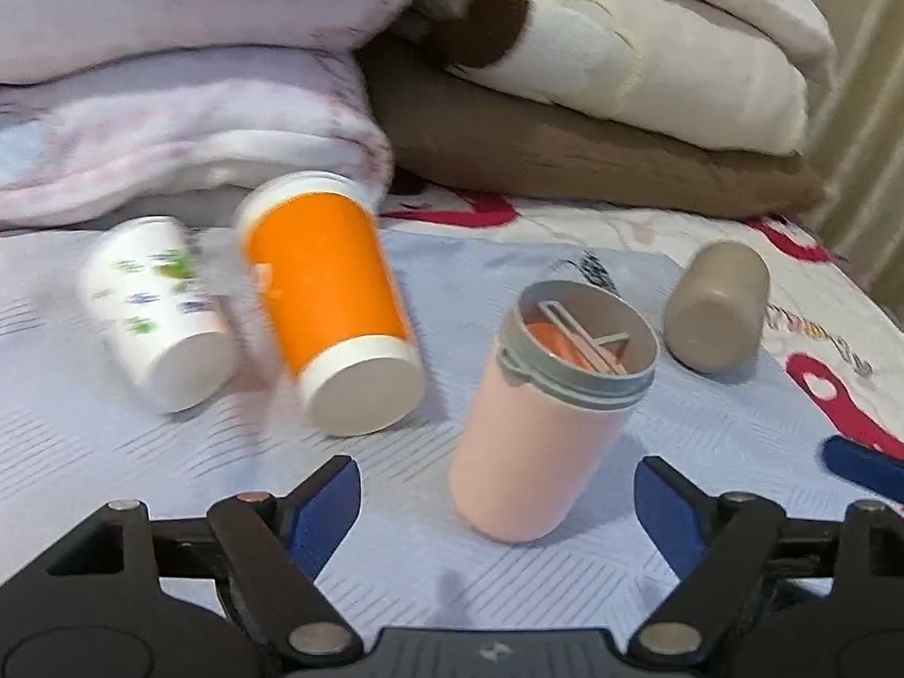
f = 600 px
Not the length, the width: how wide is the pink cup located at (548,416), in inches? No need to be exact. 2 in.
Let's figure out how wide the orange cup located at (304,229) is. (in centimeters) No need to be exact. 7 cm.
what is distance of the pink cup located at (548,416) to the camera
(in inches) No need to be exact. 8 in.
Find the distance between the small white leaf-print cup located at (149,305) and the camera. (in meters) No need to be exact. 0.24 m.
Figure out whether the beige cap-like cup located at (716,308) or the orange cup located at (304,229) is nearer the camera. The orange cup.
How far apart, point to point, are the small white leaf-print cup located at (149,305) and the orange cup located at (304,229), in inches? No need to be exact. 4 in.
